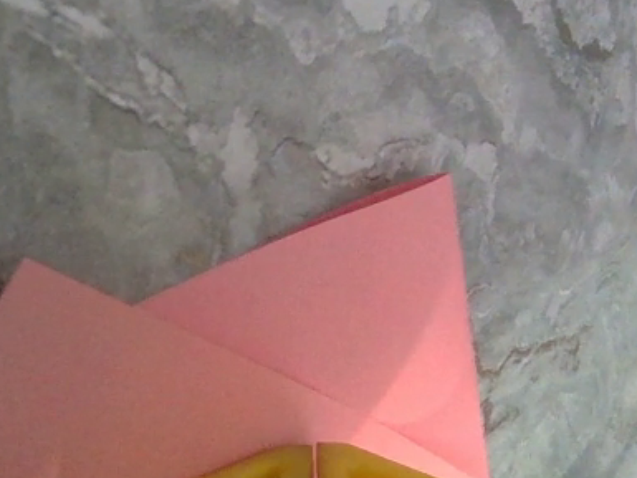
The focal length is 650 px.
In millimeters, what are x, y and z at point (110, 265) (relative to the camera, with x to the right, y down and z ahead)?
(-22, 3, 67)

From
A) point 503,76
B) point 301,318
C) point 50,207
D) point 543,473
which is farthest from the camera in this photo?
point 543,473

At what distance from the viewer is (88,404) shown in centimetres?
6.5

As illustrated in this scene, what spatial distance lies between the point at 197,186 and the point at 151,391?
0.077ft

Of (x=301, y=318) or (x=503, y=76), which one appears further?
(x=503, y=76)

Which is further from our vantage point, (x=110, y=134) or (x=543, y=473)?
(x=543, y=473)

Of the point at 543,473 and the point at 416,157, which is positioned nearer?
the point at 416,157

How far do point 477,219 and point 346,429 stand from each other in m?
0.050

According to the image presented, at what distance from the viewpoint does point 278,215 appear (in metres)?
0.085

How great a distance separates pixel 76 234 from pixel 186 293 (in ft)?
0.052

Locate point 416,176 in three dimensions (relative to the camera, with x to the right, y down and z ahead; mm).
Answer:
(16, -10, 107)

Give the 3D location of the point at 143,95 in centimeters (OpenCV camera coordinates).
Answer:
(-1.8, -1.5, 6.7)

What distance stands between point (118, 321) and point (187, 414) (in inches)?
0.60

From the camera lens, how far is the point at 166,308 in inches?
2.89

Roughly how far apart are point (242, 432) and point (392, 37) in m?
0.060

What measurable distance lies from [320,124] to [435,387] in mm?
57

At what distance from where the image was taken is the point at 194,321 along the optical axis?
0.250 ft

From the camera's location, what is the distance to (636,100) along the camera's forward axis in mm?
183

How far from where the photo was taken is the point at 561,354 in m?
0.176

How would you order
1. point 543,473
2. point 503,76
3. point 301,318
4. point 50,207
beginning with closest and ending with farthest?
1. point 50,207
2. point 301,318
3. point 503,76
4. point 543,473

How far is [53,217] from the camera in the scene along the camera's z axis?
0.062 metres

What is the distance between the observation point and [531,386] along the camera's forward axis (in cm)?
16.4

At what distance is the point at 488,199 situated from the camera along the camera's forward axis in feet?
0.419
